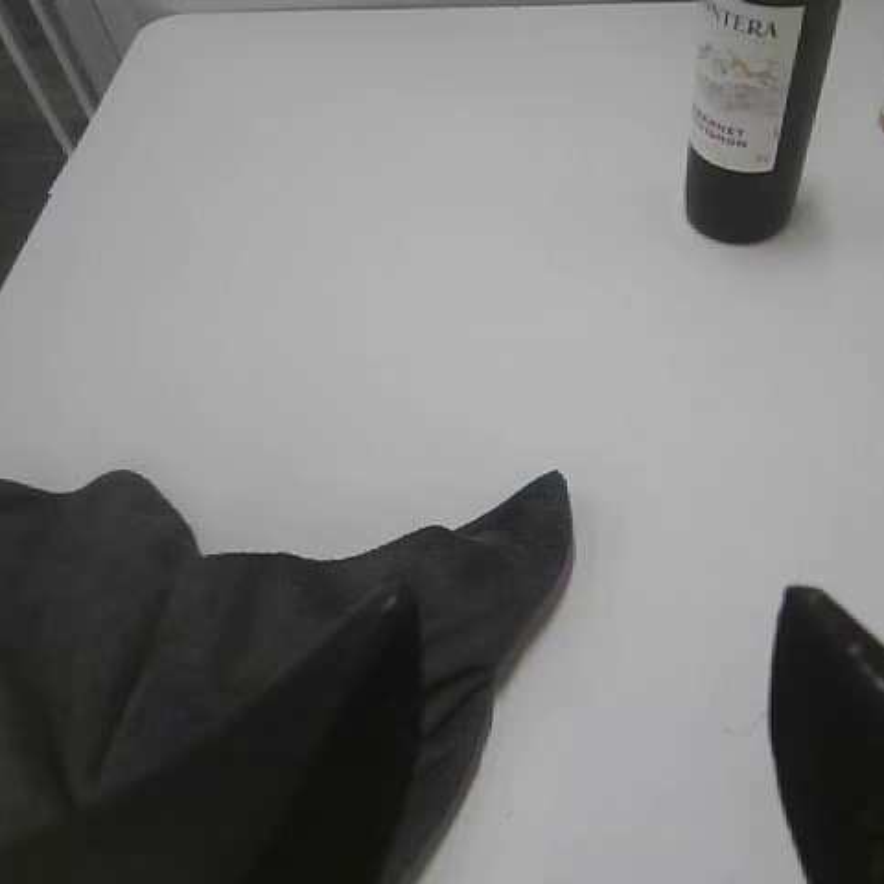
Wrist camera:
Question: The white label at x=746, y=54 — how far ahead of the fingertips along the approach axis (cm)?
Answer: That'd be 29.7 centimetres.

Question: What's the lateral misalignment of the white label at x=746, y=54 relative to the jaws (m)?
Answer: It's 0.065 metres to the right.

